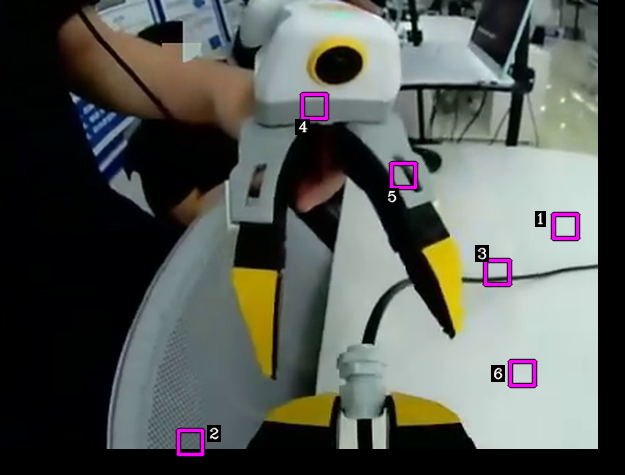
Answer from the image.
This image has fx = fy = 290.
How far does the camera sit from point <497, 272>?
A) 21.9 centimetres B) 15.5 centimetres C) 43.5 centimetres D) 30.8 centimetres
D
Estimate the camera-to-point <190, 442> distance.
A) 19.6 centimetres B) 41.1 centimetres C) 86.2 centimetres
A
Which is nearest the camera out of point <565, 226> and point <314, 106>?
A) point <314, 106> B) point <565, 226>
A
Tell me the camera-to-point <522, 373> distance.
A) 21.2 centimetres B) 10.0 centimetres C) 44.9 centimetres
A
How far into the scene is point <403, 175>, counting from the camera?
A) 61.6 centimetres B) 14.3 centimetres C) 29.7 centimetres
B
